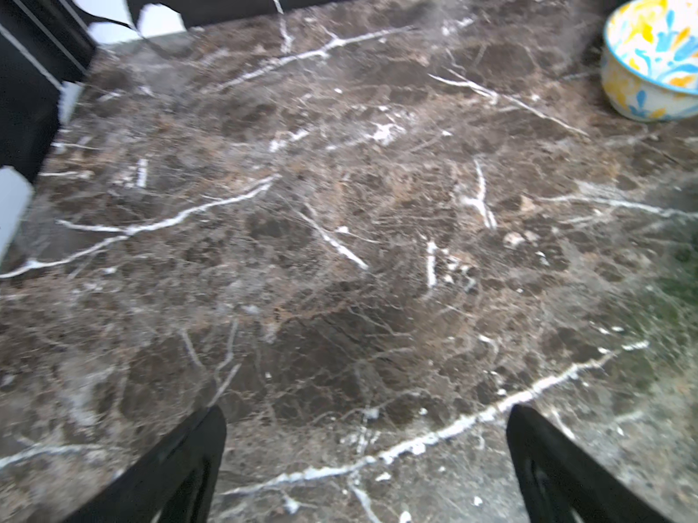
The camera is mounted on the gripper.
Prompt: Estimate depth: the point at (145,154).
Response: 34.2 cm

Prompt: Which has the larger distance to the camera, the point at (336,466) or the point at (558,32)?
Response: The point at (558,32)

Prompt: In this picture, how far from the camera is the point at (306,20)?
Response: 40.0 cm

